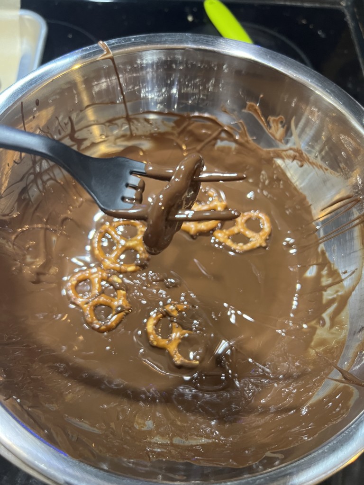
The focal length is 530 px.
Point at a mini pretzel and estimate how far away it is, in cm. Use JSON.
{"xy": [172, 336], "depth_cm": 35.1}
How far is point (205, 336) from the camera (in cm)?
35.5
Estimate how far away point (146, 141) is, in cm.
41.9
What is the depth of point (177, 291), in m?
0.37
